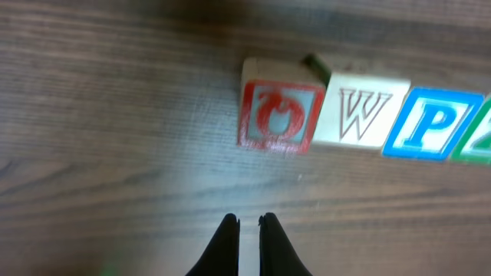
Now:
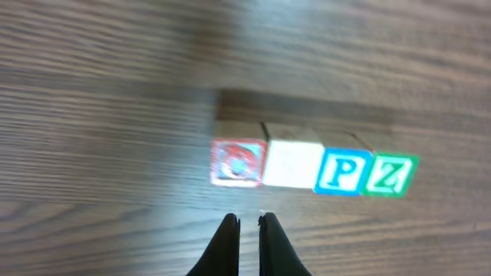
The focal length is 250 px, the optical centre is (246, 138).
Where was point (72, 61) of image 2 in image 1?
out of view
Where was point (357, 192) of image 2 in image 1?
[445, 156]
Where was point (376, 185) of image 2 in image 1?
[476, 145]
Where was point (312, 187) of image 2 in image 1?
[381, 147]
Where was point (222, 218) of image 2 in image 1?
[248, 184]
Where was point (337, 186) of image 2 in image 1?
[419, 146]
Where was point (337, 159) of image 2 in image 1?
[428, 106]
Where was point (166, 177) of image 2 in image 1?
[178, 131]
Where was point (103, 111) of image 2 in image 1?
[90, 37]
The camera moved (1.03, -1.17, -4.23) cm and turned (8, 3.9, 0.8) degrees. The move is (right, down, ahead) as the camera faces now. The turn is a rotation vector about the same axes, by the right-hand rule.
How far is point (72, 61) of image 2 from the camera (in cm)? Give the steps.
Same point in image 1: out of view, so can't triangulate
Depth ≈ 13.8 cm
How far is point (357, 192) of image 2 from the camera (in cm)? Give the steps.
Same point in image 1: (445, 156)
Lens distortion: small
Without the rotation = (445, 156) rotated by (-8, -3.9, -0.8) degrees = (422, 187)
Shift in x = 422 − 357 = 65 px
Pixels from centre = 422 − 246 = 176 px
Depth = (focal length × move right − pixels from centre × move ahead) ÷ shift = (250 × 1.03 − 176 × (-4.23)) ÷ 65 = (257.5 − (-744.48)) ÷ 65 = 1001.98 ÷ 65 = 15.4 cm
